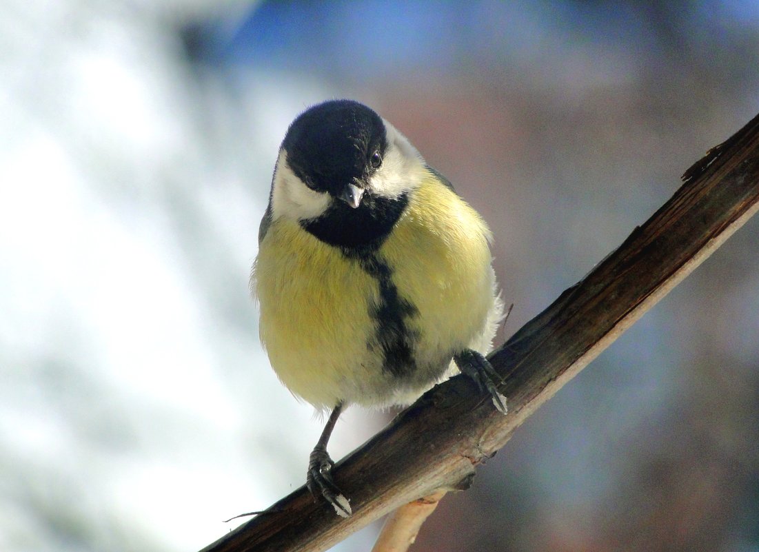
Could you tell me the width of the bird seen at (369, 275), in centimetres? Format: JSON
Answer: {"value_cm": 6.0}
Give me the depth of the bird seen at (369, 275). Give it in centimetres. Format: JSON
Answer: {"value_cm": 24.7}
